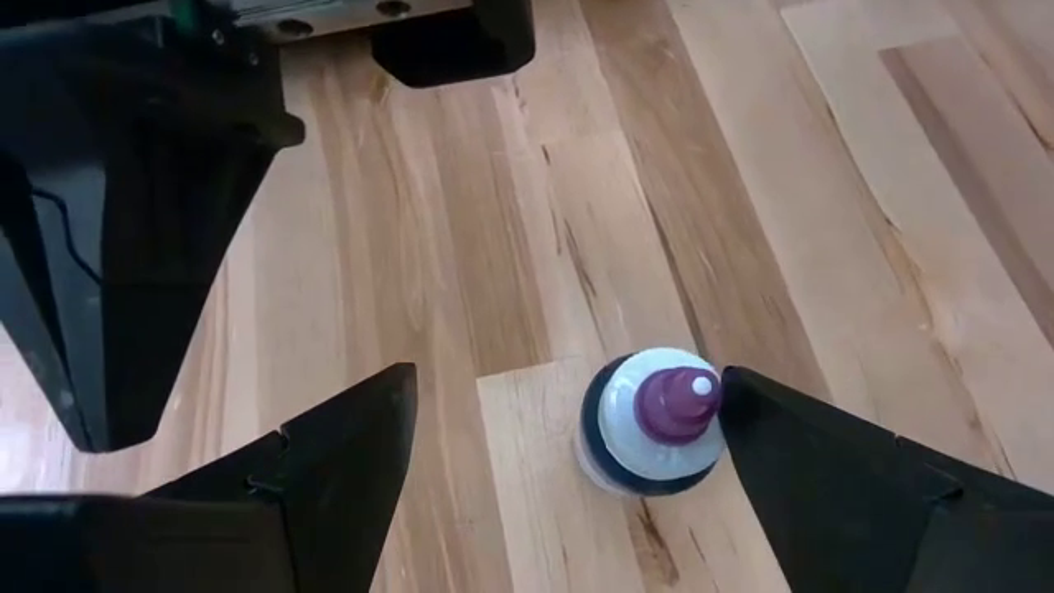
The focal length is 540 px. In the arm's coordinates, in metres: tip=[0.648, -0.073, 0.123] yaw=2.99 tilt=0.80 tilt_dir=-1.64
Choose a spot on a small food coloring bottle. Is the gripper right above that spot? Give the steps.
Small food coloring bottle: pixel (654, 424)
Spot straight below the gripper: (583, 467)
Offset right in the image ~ 0.014 m
Offset up in the image ~ -0.007 m (measured parallel to the ground, though from here the point appears above the landing spot)
Image right, in the arm's axes = (cos(yaw), sin(yaw)) = (cos(2.99), sin(2.99)) = (-0.989, 0.151)
Image up, in the arm's axes = (-sin(yaw), cos(yaw)) = (-0.151, -0.989)
Move = offset right * image right + offset up * image up = 0.014 * (-0.989, 0.151) + (-0.007) * (-0.151, -0.989) = (-0.013, 0.009) m
Goal = tip + move = (0.648, -0.073) + (-0.013, 0.009) = (0.635, -0.064) m
Distance to move = sqrt((-0.013)**2 + 0.009**2) = 0.016 m
Lined up (within 0.02 m)? 0.016 < 0.02, so yes
